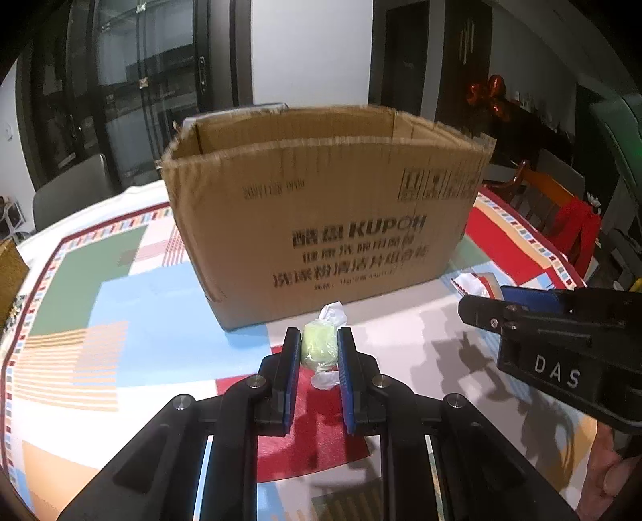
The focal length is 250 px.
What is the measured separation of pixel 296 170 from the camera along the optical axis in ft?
0.383

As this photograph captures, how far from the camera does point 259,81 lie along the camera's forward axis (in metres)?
0.866

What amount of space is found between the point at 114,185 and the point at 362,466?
1.667m

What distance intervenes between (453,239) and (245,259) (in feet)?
0.587

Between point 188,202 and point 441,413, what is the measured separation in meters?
0.140

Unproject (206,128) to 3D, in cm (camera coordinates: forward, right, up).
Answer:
(19.2, -10.9, 14.1)

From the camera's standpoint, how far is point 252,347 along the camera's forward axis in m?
0.190

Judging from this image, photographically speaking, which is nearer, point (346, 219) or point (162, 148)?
point (346, 219)

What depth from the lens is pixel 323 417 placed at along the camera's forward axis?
152mm

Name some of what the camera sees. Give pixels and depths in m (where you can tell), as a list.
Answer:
- pale green candy (319, 348): 0.112 m
- open cardboard box (321, 208): 0.138 m
- grey chair (68, 196)

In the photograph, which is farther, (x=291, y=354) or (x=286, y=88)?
(x=286, y=88)

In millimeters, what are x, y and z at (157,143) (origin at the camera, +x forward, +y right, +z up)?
(1002, -881, 709)

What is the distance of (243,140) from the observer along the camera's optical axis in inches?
8.47

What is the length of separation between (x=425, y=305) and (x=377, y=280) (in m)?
0.061

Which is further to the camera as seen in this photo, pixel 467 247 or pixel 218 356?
pixel 467 247

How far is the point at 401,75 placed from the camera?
208.6 centimetres

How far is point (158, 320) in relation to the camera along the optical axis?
202 millimetres

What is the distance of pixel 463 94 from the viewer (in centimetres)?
162.0
